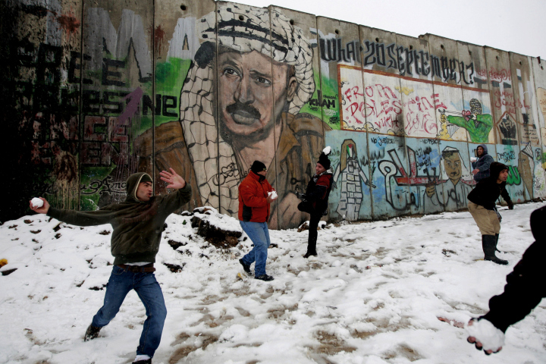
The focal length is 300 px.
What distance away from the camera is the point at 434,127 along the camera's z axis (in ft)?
34.2

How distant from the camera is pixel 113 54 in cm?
697

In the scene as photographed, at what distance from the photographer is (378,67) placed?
32.3ft

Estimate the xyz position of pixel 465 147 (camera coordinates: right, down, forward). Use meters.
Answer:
(6.84, -1.22, 10.79)

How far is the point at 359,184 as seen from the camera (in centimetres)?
904

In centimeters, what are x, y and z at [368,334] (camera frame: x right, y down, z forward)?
(85, 135, 270)

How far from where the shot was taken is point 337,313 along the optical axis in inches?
124

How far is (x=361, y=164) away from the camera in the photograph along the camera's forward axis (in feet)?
30.0

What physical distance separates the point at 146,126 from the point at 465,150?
1044 centimetres

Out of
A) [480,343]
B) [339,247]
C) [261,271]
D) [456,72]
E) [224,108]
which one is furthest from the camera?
[456,72]

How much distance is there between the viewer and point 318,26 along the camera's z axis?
9.09 metres

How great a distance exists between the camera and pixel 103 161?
668cm

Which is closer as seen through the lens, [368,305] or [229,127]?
[368,305]

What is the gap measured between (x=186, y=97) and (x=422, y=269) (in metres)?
6.24

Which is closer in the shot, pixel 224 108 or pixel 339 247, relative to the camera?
pixel 339 247

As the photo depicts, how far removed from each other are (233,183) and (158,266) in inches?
129

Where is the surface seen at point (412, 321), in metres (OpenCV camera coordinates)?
(1.32, 1.32, 2.88)

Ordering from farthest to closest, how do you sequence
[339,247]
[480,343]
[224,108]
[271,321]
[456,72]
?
1. [456,72]
2. [224,108]
3. [339,247]
4. [271,321]
5. [480,343]

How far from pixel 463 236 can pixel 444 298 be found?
2900mm

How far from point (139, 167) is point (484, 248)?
6.70 meters

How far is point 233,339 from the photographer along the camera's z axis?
2.72 metres

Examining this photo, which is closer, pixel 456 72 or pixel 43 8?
pixel 43 8

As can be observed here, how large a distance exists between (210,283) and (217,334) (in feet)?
5.32
